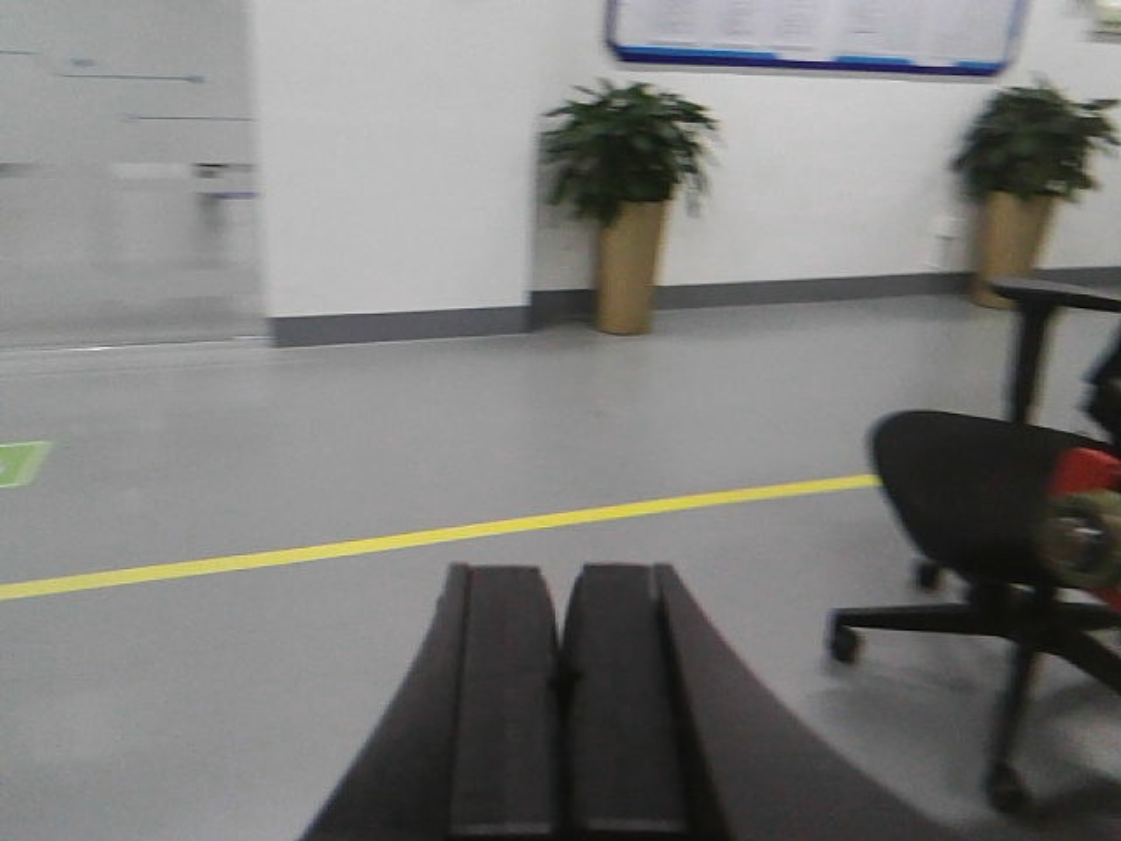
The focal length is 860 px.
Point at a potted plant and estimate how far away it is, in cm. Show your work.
Position in the image: (624, 148)
Edges: (595, 320), (639, 83)
Apparent span = sqrt((639 - 595)^2 + (320 - 83)^2) = 241 px
Real span: about 96.1 cm
Distance from the camera = focal length * real span / apparent span = 860 * 96.1 / 241 = 342.9 cm
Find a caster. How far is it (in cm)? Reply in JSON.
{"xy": [1006, 792], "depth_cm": 130.6}
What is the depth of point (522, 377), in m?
2.971
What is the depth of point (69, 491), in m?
2.111
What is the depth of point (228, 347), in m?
3.151
